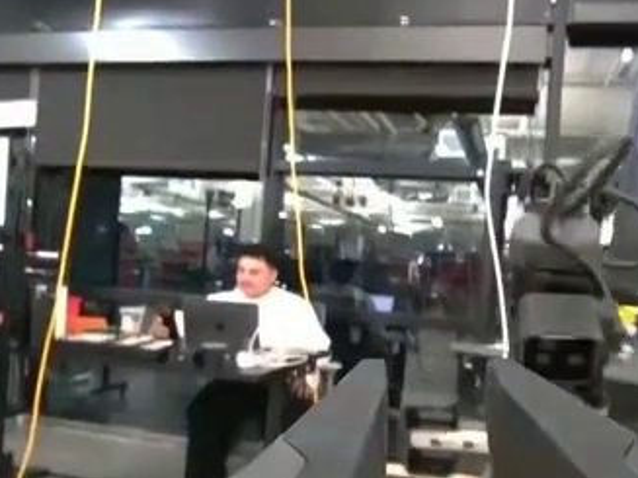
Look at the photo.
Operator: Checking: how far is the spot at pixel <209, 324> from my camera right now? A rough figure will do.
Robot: Somewhere near 2.4 m.
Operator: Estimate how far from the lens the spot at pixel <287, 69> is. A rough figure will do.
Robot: Approximately 3.3 m.
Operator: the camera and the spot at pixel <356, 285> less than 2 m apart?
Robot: no
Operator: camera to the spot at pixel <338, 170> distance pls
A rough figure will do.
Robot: The depth is 3.5 m.
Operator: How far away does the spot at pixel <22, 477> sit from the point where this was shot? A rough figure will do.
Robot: 3.0 m.
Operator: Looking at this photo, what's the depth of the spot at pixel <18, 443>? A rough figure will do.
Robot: I'd say 3.1 m.
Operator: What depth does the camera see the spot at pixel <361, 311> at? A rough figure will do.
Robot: Estimated at 3.5 m.
